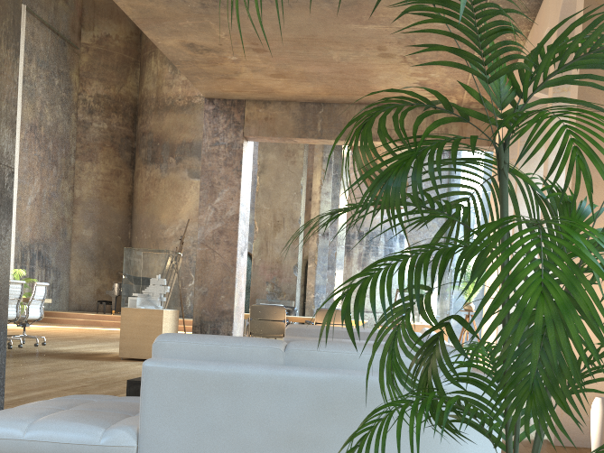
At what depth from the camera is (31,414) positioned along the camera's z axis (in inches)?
123

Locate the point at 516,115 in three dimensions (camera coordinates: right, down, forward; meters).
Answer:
(0.51, -0.26, 1.90)

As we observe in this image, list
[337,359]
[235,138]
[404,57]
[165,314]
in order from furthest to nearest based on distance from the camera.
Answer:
1. [235,138]
2. [165,314]
3. [404,57]
4. [337,359]

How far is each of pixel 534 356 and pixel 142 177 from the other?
86.3 feet

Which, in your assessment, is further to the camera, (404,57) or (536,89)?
(404,57)

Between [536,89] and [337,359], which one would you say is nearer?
[536,89]

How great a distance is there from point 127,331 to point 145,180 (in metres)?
16.4

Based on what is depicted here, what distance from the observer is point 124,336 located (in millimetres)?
10966

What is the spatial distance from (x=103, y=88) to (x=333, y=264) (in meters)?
11.9

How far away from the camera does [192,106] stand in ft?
86.2

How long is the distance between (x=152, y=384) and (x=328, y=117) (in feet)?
30.2

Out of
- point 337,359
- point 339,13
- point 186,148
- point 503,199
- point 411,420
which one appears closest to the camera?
point 411,420

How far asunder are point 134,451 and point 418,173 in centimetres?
168

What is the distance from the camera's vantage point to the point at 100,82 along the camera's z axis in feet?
89.9

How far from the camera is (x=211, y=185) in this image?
471 inches

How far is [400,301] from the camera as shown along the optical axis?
6.59ft

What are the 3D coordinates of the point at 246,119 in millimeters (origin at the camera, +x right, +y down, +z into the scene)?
(-794, -1539, 12009)

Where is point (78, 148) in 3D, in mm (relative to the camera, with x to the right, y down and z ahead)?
(-7229, -2471, 26921)

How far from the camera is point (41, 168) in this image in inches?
966

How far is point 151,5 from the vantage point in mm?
8618

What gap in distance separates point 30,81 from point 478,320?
2778 cm

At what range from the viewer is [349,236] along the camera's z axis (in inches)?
990

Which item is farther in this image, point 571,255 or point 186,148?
point 186,148
